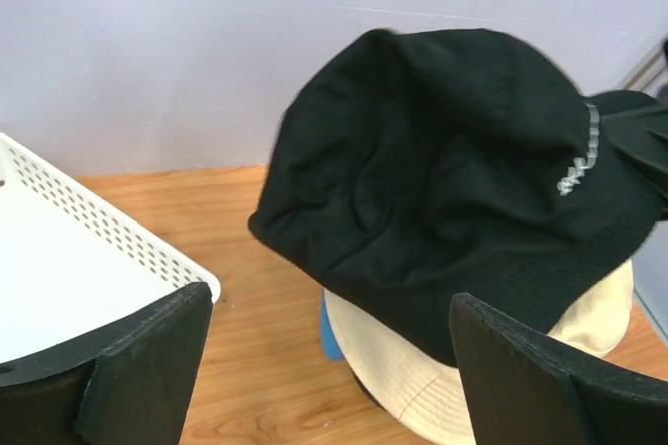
<question>Where would you grab the black hat, its left or right side, to pull it in toward the middle of the image?
A. left B. right</question>
<answer>A. left</answer>
<question>With y pointing up, when moving the mouse from the beige brim to the black hat, is the vertical offset negative or positive?
A. negative B. positive</question>
<answer>B. positive</answer>
<question>With y measured downward from the top of the image, whose center has the lower y number, the black hat or the beige brim?
A. the beige brim B. the black hat</question>
<answer>B. the black hat</answer>
<question>If the beige brim is ranked as more distant from the camera than the black hat, is that ranking wrong or correct?
A. wrong B. correct</question>
<answer>B. correct</answer>
